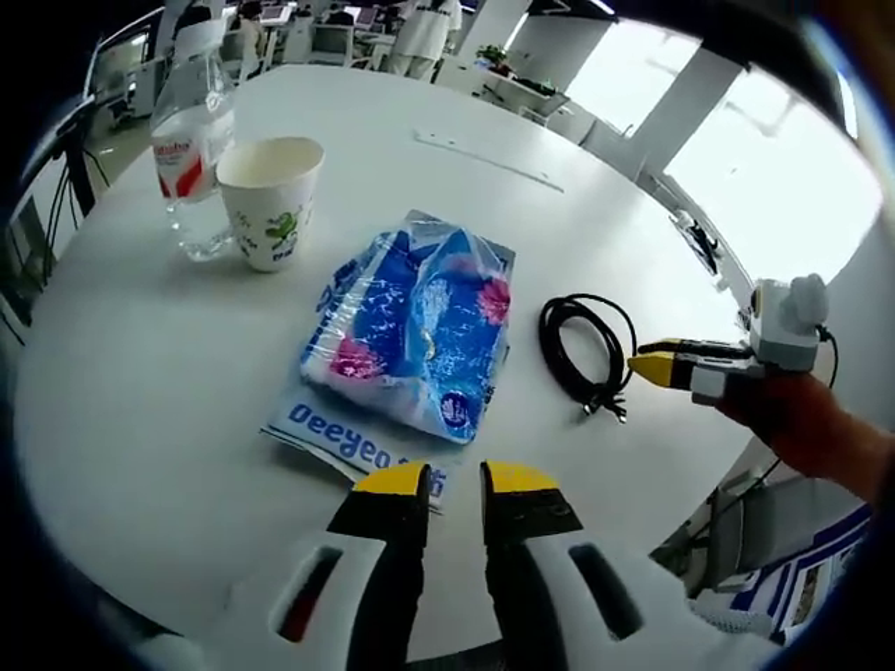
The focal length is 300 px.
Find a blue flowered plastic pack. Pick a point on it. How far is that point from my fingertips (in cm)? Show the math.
Where the fingertips would meet: pixel (450, 447), depth ≈ 12.4 cm
Blue flowered plastic pack: pixel (409, 343), depth ≈ 15.1 cm
Forward = object depth - fingertip depth = 15.1 - 12.4 = 2.7 cm
Right of the fingertips ≈ -2.2 cm
Down from the fingertips ≈ -4.5 cm
Straight-line distance = √(forward² + right² + down²) = √(2.7² + (-2.2)² + (-4.5)²) = 5.7 cm
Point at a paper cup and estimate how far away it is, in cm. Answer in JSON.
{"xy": [269, 175], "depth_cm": 15.6}
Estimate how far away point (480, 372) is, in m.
0.19
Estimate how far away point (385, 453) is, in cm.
14.2
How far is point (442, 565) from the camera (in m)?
0.13
